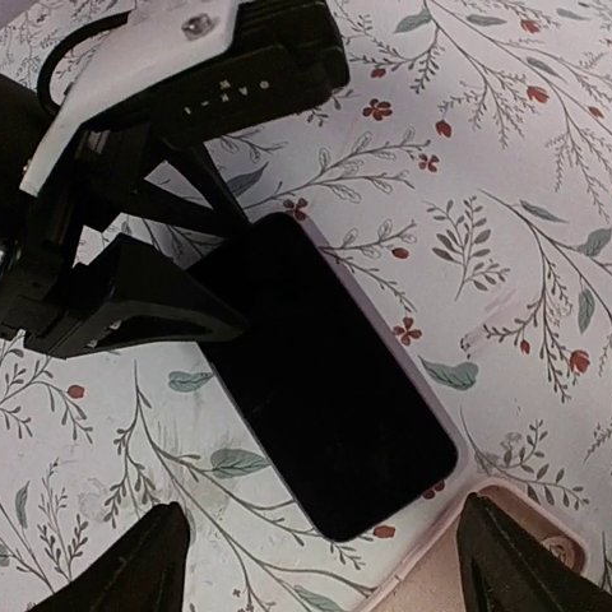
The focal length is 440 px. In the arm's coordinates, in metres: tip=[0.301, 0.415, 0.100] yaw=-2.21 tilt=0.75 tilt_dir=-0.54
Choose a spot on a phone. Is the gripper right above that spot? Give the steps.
Phone: at (329, 402)
Going straight down, the gripper lands at: (339, 484)
Error right in the picture ~ -0.003 m
Error up in the picture ~ 0.036 m
Picture right, in the arm's axes = (cos(yaw), sin(yaw)) = (cos(-2.21), sin(-2.21)) = (-0.597, -0.803)
Picture up, in the arm's axes = (-sin(yaw), cos(yaw)) = (0.803, -0.597)
Move = error right * picture right + error up * picture up = -0.003 * (-0.597, -0.803) + 0.036 * (0.803, -0.597) = (0.031, -0.019) m
Target = tip + move = (0.301, 0.415) + (0.031, -0.019) = (0.332, 0.396) m
Length of the move = sqrt(0.031**2 + (-0.019)**2) = 0.036 m
Lined up (within 0.02 m)? 0.036 >= 0.02, so no
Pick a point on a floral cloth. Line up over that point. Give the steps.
Floral cloth: at (510, 175)
Going straight down, the gripper lands at: (339, 484)
Error right in the picture ~ 0.098 m
Error up in the picture ~ 0.149 m
Picture right, in the arm's axes = (cos(yaw), sin(yaw)) = (cos(-2.21), sin(-2.21)) = (-0.597, -0.803)
Picture up, in the arm's axes = (-sin(yaw), cos(yaw)) = (0.803, -0.597)
Move = error right * picture right + error up * picture up = 0.098 * (-0.597, -0.803) + 0.149 * (0.803, -0.597) = (0.061, -0.168) m
Target = tip + move = (0.301, 0.415) + (0.061, -0.168) = (0.362, 0.247) m
Length of the move = sqrt(0.061**2 + (-0.168)**2) = 0.179 m
Lined up before the move (within 0.02 m)? 0.179 >= 0.02, so no
